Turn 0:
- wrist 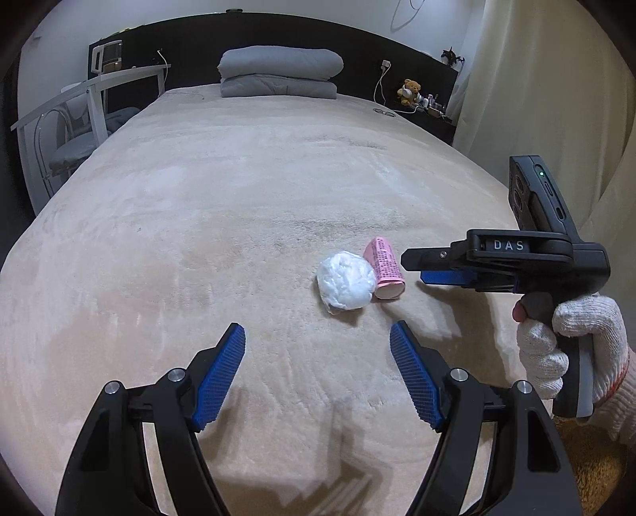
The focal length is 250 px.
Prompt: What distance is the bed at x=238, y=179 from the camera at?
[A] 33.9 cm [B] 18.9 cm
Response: A

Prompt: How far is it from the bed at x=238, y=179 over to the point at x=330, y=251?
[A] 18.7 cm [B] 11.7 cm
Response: A

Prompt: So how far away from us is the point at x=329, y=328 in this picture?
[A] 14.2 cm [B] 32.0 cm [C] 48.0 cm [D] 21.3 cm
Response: D

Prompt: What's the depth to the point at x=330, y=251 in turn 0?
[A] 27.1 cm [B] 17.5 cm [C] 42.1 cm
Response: A

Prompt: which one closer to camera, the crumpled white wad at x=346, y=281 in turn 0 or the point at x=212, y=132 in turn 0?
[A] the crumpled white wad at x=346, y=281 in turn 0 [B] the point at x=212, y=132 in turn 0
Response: A

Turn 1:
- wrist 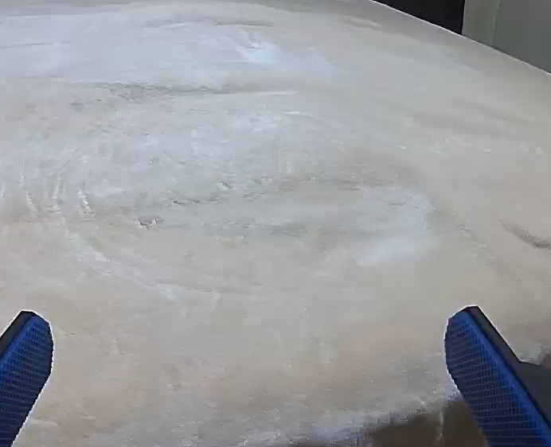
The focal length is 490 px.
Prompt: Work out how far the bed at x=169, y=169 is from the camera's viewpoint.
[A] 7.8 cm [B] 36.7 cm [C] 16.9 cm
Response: B

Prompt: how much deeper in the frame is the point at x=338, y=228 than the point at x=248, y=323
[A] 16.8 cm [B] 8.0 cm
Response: B

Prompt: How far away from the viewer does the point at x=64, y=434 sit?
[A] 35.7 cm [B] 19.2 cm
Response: B

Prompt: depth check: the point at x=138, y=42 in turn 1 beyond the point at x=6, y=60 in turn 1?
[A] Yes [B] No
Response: A

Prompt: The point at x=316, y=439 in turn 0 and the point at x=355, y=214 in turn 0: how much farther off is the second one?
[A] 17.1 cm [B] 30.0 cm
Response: A

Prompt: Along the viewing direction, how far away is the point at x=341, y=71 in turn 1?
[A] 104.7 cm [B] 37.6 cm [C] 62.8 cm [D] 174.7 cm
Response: C

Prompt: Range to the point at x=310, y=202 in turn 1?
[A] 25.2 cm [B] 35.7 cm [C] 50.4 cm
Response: B

